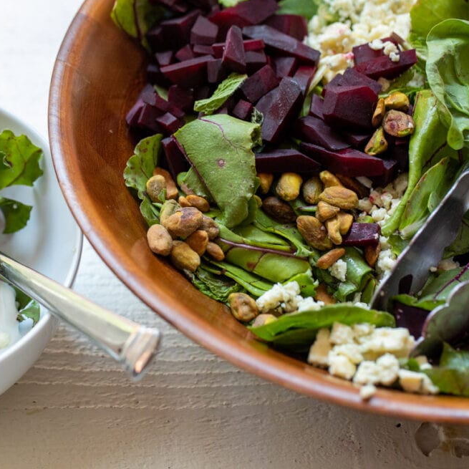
**Question:** What width must the gripper clear to close on the roasted beet chunk located at (279, 108)?
**Answer:** about 1.9 centimetres

**Question:** What size is the roasted beet chunk located at (279, 108) along its longest edge?
**Answer:** about 3.1 centimetres

**Question:** How far is the metal serving utensil located at (63, 302) located from the roasted beet chunk located at (279, 108)?
**Answer:** about 14.0 centimetres

**Question:** To pick up the diced red beet located at (344, 160), how wide is it across?
**Answer:** about 1.2 centimetres

**Question:** What's the overall length of the baby spinach leaf located at (322, 320)?
**Answer:** about 5.9 centimetres

**Question:** what length is the diced red beet located at (344, 160)
**Answer:** about 4.1 centimetres

